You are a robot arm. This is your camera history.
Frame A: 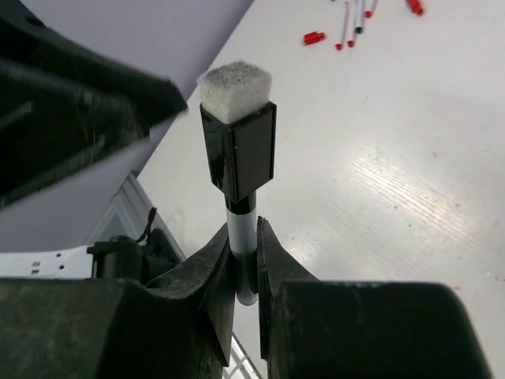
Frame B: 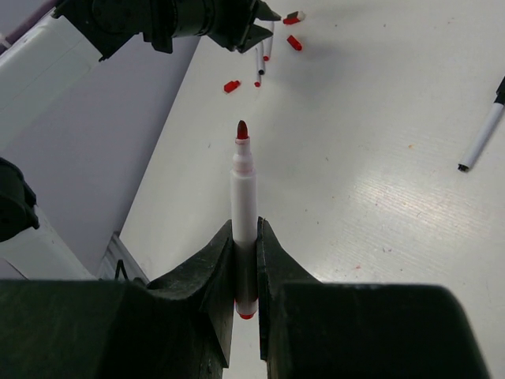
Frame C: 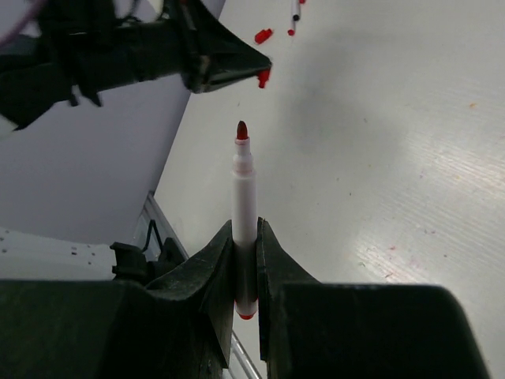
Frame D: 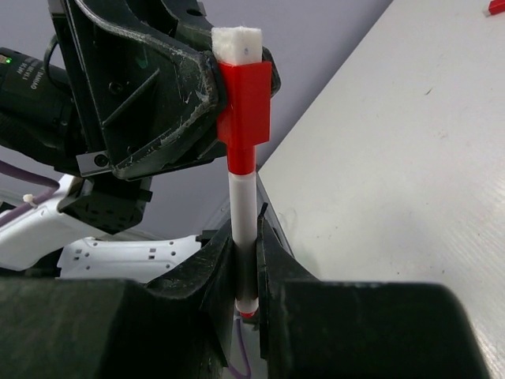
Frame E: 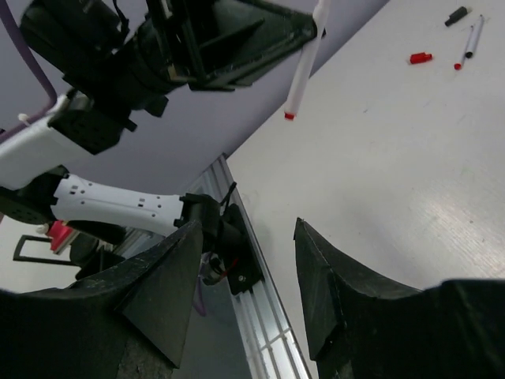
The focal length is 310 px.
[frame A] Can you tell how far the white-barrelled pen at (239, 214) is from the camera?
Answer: 10.3 centimeters
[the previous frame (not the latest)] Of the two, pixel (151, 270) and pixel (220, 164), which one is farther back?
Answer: Pixel (220, 164)
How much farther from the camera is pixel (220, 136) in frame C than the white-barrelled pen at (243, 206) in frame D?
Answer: 50.4 centimeters
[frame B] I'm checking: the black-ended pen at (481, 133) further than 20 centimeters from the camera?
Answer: Yes
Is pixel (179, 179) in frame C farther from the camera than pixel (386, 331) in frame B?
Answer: Yes
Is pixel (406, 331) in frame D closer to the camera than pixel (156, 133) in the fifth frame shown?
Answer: Yes
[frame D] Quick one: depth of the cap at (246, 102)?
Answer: 8.3 centimeters
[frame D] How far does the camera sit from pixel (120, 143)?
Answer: 13.7 centimeters
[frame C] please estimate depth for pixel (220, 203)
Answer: 56.4 centimeters
